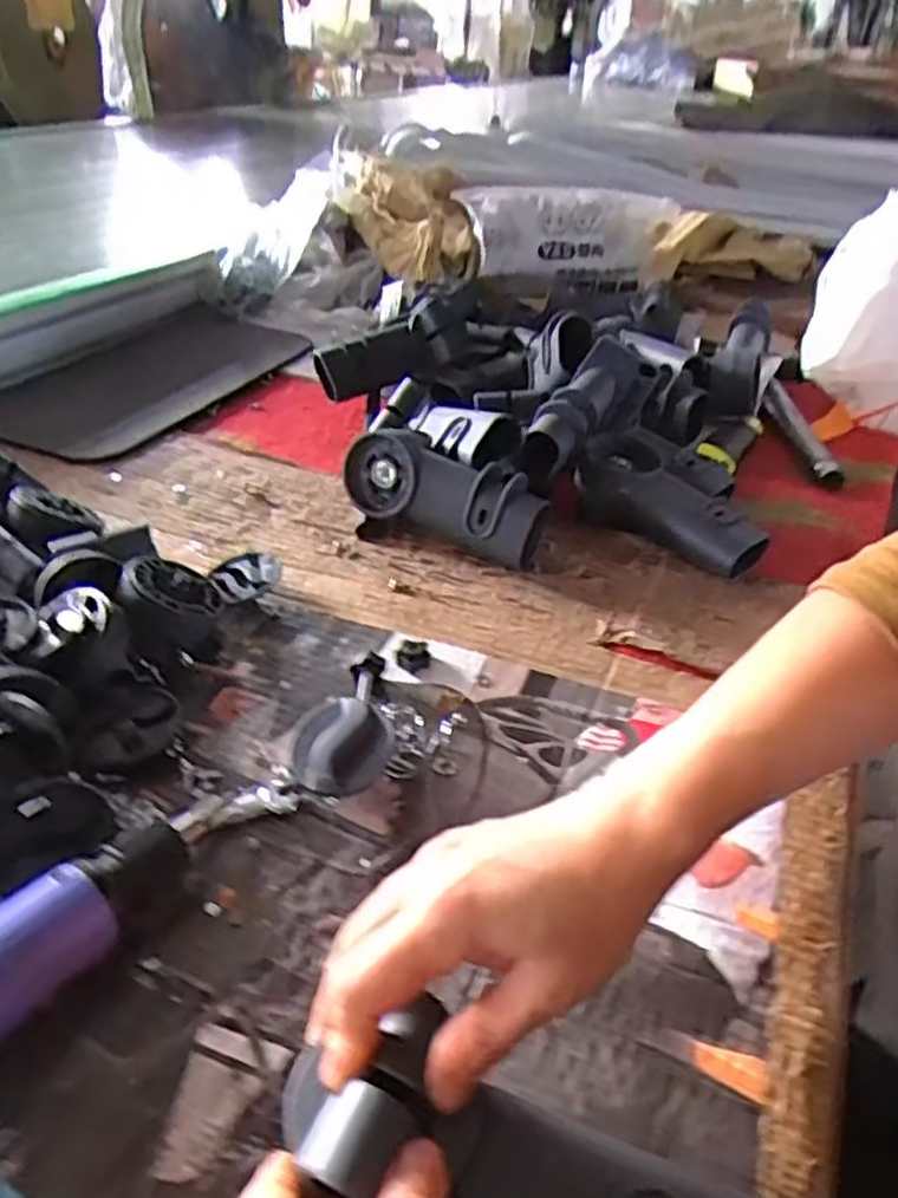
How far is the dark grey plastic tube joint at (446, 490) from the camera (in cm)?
62.7
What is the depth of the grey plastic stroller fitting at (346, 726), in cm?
45.9
